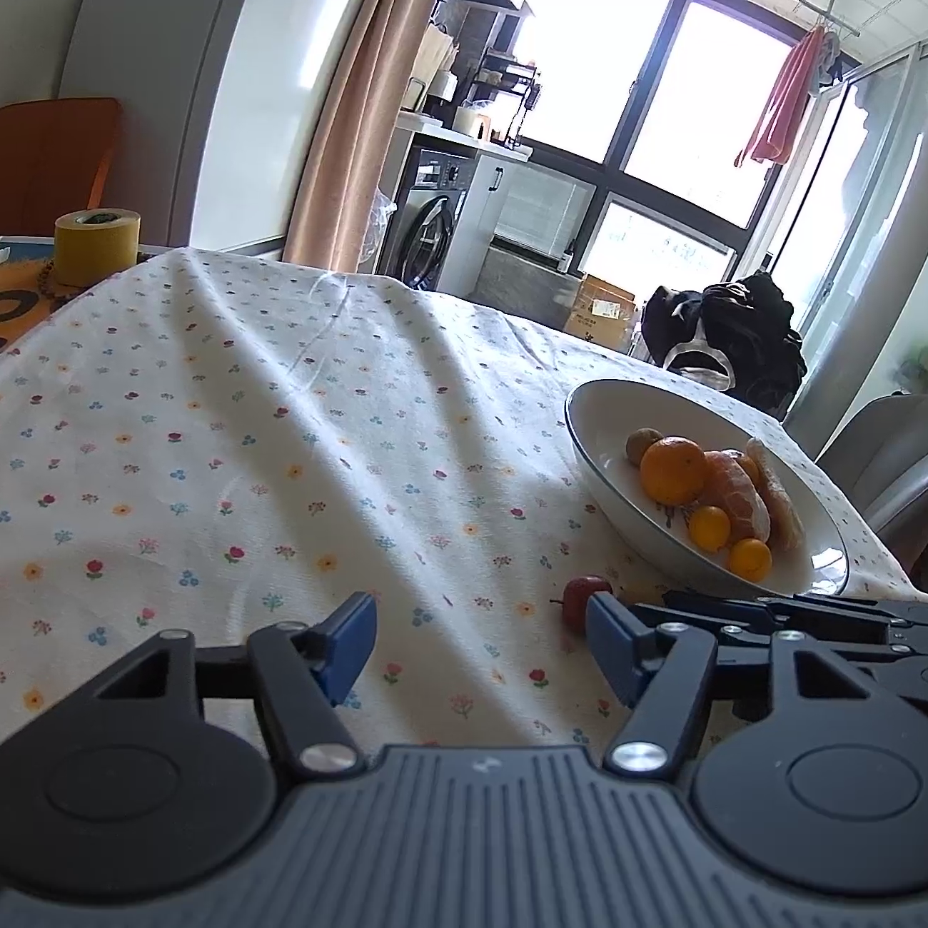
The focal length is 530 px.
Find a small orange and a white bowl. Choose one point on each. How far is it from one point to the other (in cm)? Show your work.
Small orange: at (674, 468), depth ≈ 30.0 cm
White bowl: at (602, 410), depth ≈ 34.1 cm
Difference in the image plane ≈ 5.2 cm
Depth difference = 34.1 - 30.0 = 4.1 cm
Straight-line distance = √(difference in the image plane² + depth difference²) = √(5.2² + 4.1²) = 6.6 cm
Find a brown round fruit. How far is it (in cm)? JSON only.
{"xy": [642, 440], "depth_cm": 33.2}
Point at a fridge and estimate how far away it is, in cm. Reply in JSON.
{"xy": [218, 85], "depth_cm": 61.8}
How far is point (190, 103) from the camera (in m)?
0.635
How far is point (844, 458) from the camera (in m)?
1.132
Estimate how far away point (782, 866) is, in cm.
3.6
